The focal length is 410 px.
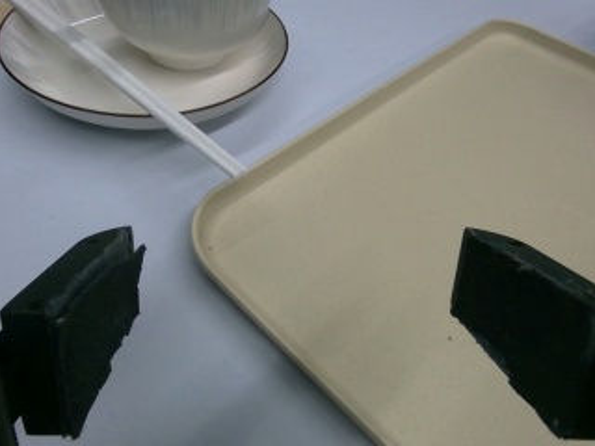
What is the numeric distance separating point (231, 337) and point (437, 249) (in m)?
0.119

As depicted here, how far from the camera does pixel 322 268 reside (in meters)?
0.202

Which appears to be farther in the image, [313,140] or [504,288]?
[313,140]

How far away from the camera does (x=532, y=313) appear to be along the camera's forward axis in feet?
0.259

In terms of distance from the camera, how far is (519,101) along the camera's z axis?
0.326 meters

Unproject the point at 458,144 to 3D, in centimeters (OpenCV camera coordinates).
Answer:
(10.7, -5.3, 28.1)

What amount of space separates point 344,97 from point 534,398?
0.838 ft

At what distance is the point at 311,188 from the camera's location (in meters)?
0.233

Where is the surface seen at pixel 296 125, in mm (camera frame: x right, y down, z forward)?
(-1, -66, 272)

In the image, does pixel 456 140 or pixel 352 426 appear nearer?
pixel 352 426

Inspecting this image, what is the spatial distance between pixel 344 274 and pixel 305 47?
0.718 ft

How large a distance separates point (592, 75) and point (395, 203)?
259 millimetres

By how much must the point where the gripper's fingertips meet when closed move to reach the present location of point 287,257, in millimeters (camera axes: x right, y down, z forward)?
(-5, 10, 88)

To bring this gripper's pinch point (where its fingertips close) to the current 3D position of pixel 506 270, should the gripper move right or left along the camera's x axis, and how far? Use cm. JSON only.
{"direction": "right", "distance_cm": 4.3}

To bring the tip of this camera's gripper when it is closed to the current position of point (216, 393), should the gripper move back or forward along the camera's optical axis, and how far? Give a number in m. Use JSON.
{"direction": "forward", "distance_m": 0.045}

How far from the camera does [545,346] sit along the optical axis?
76 millimetres

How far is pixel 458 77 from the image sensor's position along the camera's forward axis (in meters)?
0.334

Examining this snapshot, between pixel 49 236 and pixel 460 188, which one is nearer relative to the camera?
pixel 49 236

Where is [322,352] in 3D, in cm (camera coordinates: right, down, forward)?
(1.0, 5.5, 17.5)

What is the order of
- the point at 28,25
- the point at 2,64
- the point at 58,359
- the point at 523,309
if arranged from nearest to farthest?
the point at 58,359
the point at 523,309
the point at 2,64
the point at 28,25

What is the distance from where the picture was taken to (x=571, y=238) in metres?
0.242

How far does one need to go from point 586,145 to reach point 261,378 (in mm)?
283

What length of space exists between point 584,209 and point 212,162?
0.740 ft

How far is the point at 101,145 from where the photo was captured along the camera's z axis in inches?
9.06

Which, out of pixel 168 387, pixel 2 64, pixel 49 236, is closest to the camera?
pixel 168 387

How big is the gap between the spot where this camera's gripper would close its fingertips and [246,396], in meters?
0.080

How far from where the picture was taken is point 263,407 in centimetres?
15.9
